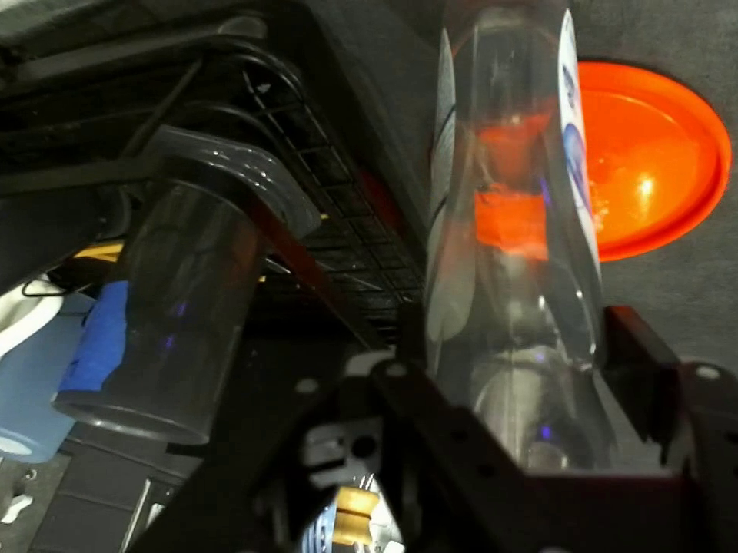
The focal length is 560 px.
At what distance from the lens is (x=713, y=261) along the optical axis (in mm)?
361

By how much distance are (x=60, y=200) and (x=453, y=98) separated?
0.218 m

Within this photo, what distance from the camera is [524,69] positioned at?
0.579ft

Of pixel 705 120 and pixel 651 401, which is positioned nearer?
pixel 651 401

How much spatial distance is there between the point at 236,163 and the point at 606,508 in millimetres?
221

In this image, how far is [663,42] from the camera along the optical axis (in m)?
0.240

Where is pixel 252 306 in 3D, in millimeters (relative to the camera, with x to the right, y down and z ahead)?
(-93, 24, 462)

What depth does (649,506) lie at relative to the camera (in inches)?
3.29

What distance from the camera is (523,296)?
15.1 centimetres

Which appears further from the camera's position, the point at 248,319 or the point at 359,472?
the point at 248,319

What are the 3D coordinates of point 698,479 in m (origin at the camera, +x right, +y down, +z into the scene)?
(0.050, 0.031, 0.081)

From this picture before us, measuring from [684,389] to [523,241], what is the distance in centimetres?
6.0

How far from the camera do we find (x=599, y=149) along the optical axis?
29.6 cm

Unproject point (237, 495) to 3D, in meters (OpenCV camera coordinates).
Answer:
(-0.020, 0.033, 0.087)

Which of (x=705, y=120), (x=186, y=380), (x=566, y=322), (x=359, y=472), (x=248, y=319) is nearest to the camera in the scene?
(x=359, y=472)

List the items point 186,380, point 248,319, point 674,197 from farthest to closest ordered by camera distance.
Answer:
point 248,319 > point 674,197 > point 186,380

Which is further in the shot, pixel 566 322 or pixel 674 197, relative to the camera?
pixel 674 197

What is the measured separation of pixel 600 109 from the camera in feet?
0.896

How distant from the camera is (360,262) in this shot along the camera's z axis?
1.183 ft

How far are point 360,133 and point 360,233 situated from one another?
57 mm

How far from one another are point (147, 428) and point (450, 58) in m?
0.186

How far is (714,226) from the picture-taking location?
33.2 cm
